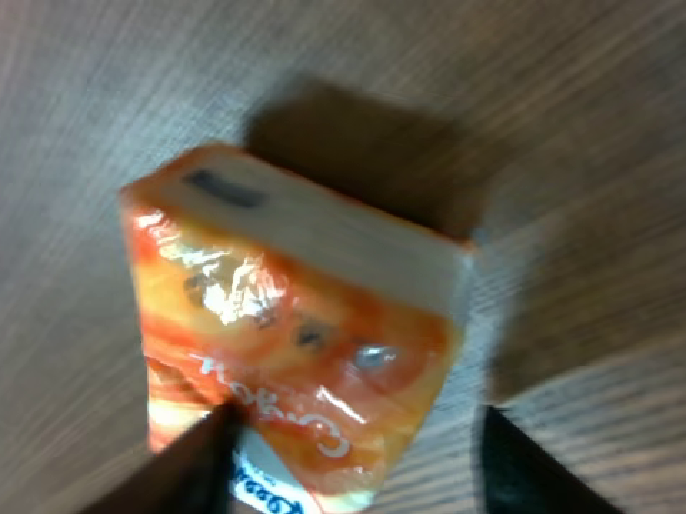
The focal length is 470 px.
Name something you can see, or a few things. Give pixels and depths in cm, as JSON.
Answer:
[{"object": "orange pack", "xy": [292, 329], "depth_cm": 6.7}]

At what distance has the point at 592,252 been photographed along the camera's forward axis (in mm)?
75

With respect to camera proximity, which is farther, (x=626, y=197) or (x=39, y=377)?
(x=39, y=377)

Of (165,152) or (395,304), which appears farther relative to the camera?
(165,152)

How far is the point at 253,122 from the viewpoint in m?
0.084

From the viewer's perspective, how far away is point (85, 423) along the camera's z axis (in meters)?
0.169

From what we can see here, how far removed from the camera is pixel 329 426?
0.246ft

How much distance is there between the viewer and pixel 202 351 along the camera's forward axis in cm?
7.7

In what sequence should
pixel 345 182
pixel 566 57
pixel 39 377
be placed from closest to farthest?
pixel 566 57 → pixel 345 182 → pixel 39 377

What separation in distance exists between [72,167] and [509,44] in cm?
9.5

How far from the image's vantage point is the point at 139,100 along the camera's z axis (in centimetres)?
9.1

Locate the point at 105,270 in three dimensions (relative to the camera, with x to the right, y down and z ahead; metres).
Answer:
(-0.061, 0.003, 0.120)

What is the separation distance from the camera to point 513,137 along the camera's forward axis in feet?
0.231

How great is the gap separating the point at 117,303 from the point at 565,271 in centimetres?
11.0

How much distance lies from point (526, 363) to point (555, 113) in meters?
0.049

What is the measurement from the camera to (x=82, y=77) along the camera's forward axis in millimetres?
92

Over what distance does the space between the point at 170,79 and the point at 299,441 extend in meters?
0.069

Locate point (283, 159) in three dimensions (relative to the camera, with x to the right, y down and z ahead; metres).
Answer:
(-0.011, -0.018, 0.086)
